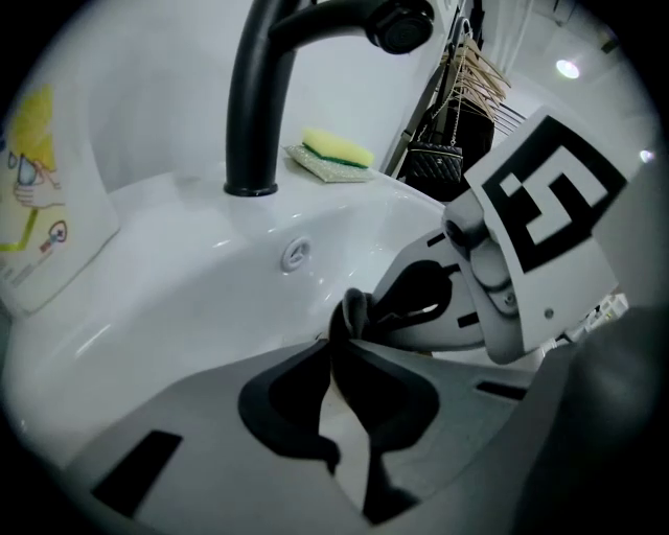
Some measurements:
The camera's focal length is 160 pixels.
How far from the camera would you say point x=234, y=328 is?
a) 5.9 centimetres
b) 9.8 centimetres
b
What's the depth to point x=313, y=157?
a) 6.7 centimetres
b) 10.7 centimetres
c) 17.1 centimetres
c
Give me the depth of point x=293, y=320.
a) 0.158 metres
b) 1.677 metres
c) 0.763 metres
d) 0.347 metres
a
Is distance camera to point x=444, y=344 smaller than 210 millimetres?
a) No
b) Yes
b
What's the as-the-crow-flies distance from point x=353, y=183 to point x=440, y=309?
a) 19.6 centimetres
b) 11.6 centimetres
a
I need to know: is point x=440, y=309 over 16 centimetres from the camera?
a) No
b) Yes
a
